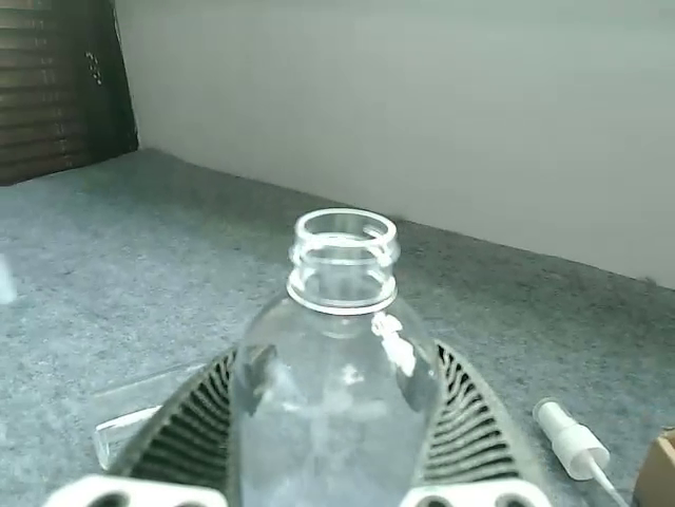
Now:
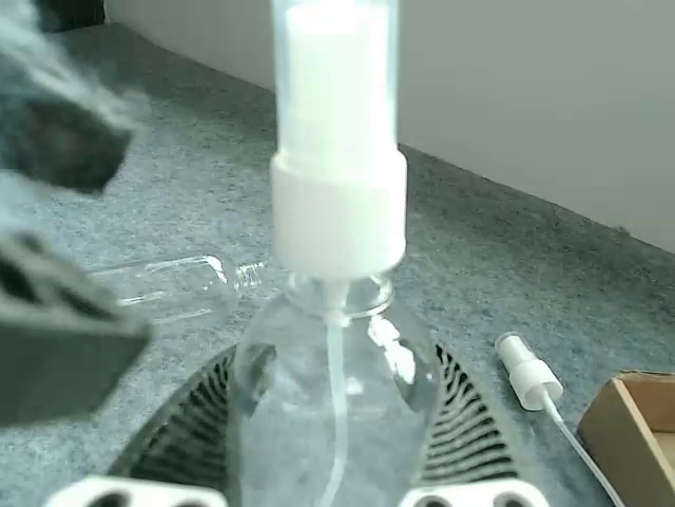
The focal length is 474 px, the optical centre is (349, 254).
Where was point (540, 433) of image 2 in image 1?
[594, 506]
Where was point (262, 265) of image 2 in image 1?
hidden
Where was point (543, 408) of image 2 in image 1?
[592, 476]
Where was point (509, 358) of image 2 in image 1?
[550, 426]
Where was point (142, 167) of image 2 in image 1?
[178, 275]
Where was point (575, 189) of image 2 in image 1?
[594, 246]
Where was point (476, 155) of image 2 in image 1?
[490, 225]
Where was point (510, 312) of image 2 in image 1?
[545, 377]
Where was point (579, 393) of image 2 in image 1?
[630, 457]
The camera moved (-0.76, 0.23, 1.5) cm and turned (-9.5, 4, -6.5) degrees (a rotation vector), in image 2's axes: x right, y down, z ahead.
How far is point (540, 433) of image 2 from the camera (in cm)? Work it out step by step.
In image 1: (594, 506)
Lens distortion: small
Without the rotation = (594, 506) rotated by (9.5, -4, 6.5) degrees = (515, 428)
Disparity in x = 515 − 540 = -25 px
Pixels from centre = 515 − 349 = 166 px
Depth = (focal length × move right − pixels from centre × move ahead) / disparity = (474 × (-0.76) − 166 × 1.5) / (-25) = (-360.24 − 249) / (-25) = -609.24 / (-25) = 24.4 cm
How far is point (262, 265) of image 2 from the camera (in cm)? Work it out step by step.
In image 1: hidden, so can't triangulate
Estimated depth ≈ 32.1 cm
